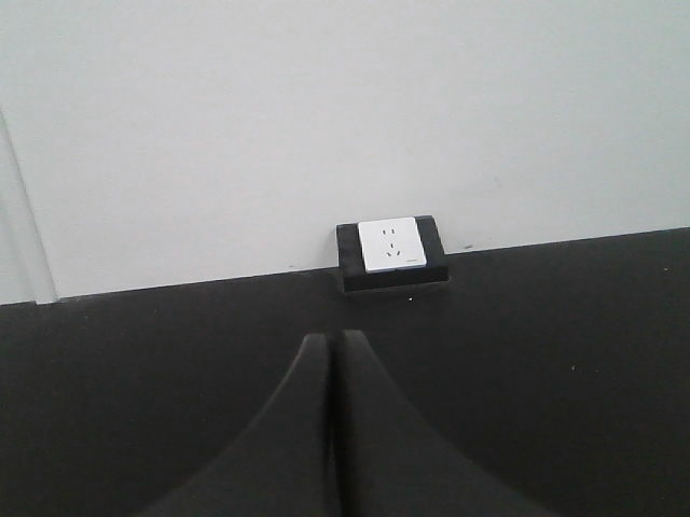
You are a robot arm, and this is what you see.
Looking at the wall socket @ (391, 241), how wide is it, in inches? roughly 3.4 inches
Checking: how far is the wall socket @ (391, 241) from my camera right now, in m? roughly 0.764 metres
